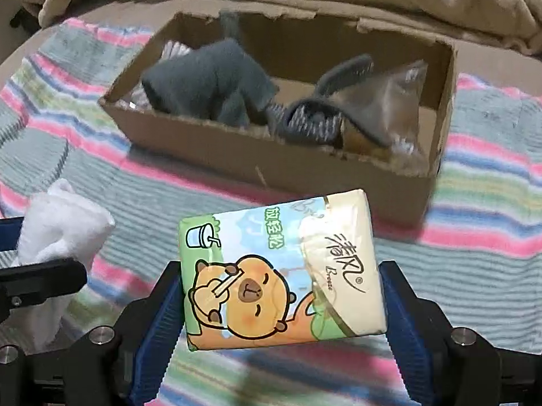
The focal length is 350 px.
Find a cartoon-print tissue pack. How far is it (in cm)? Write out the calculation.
Position in the image: (282, 269)
Opposite edges: (267, 206), (289, 345)
Size in the image = sqrt((289 - 267)^2 + (345 - 206)^2) = 141 px
Physical size: about 4.3 cm
Distance from the camera = focal length * physical size / size in the image = 350 * 4.3 / 141 = 10.7 cm
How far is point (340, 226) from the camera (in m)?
0.103
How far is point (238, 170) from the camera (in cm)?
24.9
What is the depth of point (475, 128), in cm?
25.5
